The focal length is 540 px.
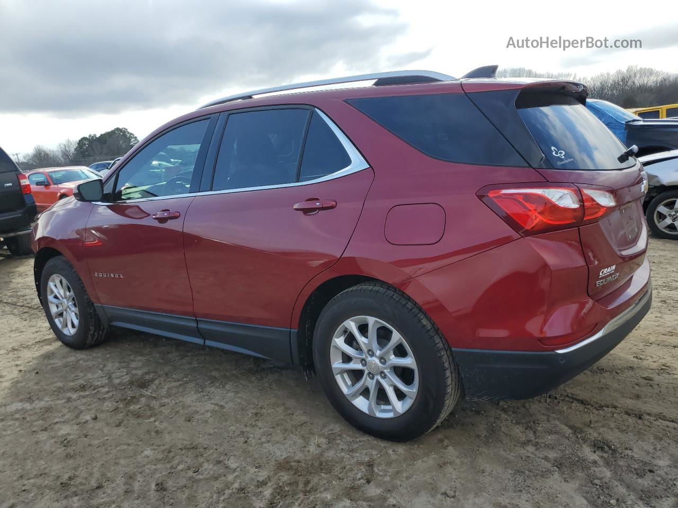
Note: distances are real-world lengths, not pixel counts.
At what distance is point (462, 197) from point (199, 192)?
1.74 m

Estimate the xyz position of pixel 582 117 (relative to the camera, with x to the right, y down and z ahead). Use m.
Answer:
(1.26, -0.71, 2.79)

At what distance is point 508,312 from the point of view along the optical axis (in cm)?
227

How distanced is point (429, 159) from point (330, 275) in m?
0.74

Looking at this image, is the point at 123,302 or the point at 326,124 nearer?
the point at 326,124

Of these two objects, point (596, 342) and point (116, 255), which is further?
point (116, 255)

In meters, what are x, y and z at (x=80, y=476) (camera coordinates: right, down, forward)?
(-1.25, 1.08, 2.62)

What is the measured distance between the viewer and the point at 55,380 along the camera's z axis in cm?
380

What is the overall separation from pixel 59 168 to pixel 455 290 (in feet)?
47.4

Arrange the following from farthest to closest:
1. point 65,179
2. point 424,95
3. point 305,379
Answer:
1. point 65,179
2. point 305,379
3. point 424,95

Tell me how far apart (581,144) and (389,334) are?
1.28 meters

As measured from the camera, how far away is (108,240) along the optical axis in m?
3.91

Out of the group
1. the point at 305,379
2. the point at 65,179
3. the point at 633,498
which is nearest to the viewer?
the point at 633,498

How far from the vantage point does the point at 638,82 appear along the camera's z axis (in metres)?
63.0

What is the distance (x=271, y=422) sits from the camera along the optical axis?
3.02 meters

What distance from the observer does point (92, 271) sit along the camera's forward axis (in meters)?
4.11

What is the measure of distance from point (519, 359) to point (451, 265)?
488 mm

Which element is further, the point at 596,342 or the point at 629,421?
the point at 629,421

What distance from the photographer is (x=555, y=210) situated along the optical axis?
2215mm

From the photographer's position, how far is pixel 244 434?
2.90 metres

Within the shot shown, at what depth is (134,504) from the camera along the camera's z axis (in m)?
2.39

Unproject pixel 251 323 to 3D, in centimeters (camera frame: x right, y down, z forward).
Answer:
(-51, 41, 315)

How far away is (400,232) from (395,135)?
510 mm
